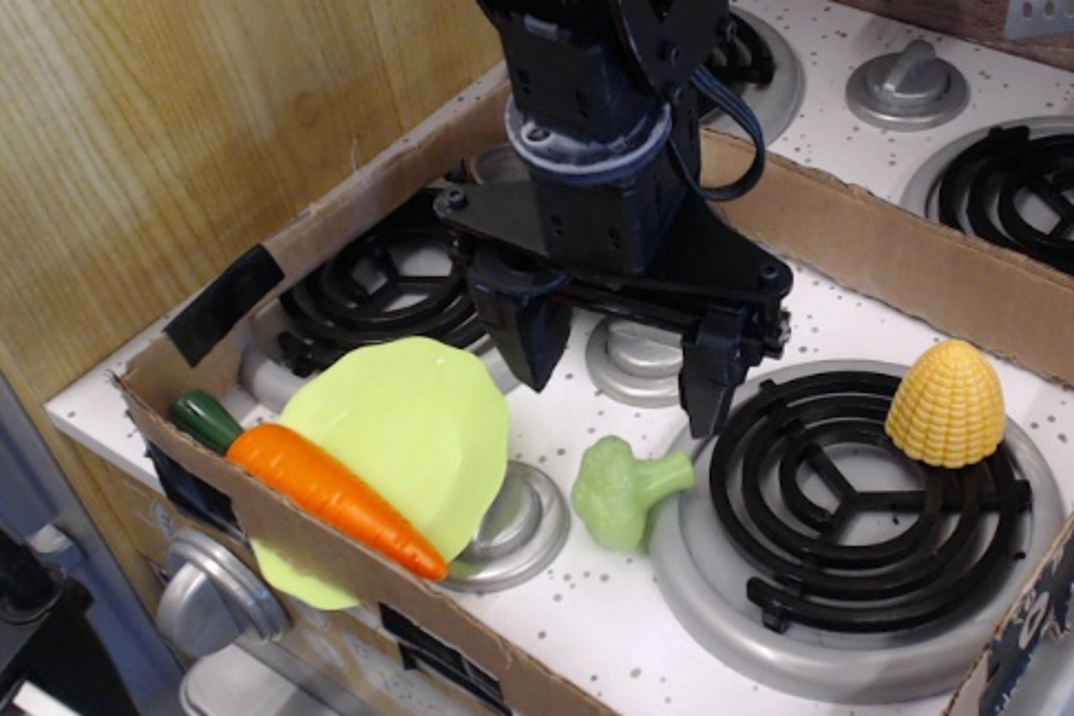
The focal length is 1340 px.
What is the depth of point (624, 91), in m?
0.306
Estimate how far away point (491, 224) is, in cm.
36.4
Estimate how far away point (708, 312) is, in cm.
35.9
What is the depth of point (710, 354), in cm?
35.8
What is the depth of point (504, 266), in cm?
37.4
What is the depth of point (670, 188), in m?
0.353
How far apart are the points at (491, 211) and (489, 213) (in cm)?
0.1
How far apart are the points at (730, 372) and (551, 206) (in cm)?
6.7
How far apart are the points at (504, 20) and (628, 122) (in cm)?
3.7
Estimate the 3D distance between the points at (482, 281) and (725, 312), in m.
0.070
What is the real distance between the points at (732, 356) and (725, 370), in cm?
0.5
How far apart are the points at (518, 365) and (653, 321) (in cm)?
5.2
